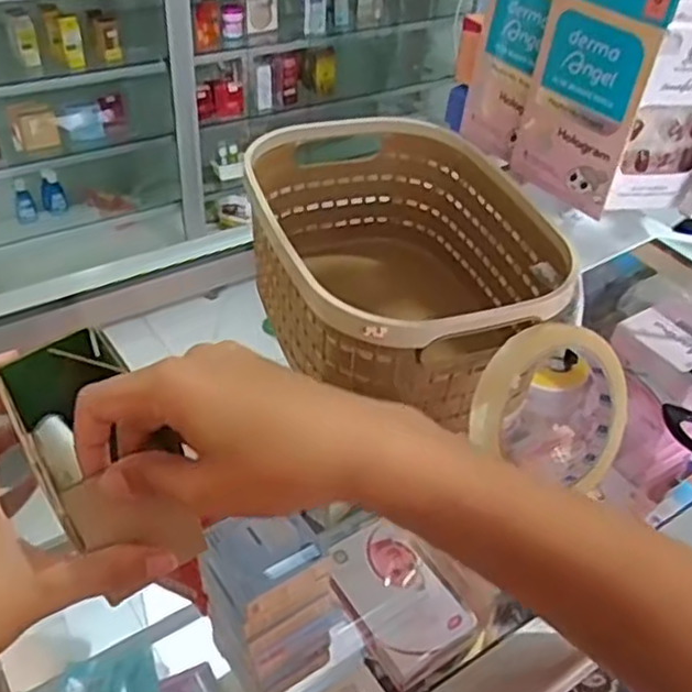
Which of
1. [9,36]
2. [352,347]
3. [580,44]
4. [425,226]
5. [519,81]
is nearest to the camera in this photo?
[352,347]

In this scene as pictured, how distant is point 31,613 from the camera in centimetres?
30.0

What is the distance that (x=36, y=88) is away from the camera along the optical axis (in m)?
1.70

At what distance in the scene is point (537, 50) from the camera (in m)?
0.47

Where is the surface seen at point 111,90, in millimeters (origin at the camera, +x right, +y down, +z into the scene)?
(-545, -594, 1772)

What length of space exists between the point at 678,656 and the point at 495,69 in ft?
1.22

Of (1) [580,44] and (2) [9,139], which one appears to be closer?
(1) [580,44]

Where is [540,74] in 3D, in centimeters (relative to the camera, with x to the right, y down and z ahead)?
(12.1, -16.9, 46.7)

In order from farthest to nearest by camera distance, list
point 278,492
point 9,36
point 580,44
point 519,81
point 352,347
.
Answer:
point 9,36, point 519,81, point 580,44, point 352,347, point 278,492

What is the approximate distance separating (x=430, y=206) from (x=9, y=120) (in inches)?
57.68

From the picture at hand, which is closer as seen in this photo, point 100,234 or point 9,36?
point 9,36

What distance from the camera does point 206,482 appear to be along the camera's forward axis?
0.949 ft

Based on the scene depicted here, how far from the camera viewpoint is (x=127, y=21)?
2.14 meters

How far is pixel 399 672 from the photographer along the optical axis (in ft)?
1.81

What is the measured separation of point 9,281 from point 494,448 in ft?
5.76

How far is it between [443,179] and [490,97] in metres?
0.06

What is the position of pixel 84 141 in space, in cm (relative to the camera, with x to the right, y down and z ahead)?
(-63.1, -49.4, 184.0)

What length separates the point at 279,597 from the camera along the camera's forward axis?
0.48 m

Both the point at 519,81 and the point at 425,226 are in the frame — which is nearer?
the point at 519,81

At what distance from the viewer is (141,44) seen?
218.5 cm

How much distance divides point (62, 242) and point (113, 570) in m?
1.92

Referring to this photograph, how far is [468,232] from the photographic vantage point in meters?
0.53

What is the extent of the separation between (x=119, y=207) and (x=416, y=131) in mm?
1872
